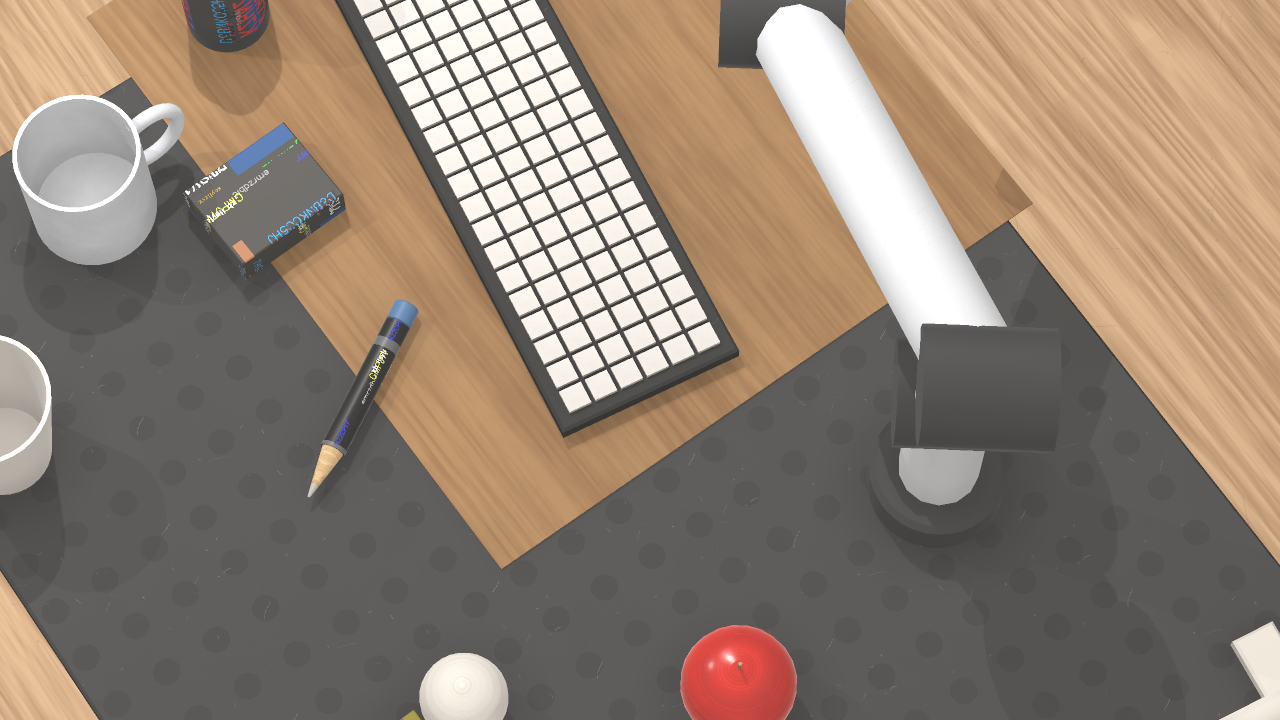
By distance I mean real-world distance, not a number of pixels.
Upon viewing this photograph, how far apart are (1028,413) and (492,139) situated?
63.2cm

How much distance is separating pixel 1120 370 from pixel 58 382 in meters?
0.706

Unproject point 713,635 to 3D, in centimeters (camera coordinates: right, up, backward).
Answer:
(4.6, -17.4, -240.9)

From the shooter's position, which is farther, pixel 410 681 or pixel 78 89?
pixel 78 89

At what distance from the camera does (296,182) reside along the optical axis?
8.367 ft

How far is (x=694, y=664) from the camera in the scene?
7.877ft

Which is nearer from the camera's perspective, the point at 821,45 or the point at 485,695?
the point at 821,45

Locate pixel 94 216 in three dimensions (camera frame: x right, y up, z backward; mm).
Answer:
(-356, 94, -2487)

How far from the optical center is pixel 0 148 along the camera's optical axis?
3.280 meters

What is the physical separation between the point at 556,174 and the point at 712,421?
0.201 m

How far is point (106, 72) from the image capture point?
130.17 inches

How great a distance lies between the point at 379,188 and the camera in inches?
101.52

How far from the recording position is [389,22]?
2.605 metres

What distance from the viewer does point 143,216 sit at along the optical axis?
2.541m

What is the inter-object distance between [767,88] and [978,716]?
463 millimetres

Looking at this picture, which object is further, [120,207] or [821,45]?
[120,207]

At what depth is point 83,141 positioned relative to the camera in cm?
256.7
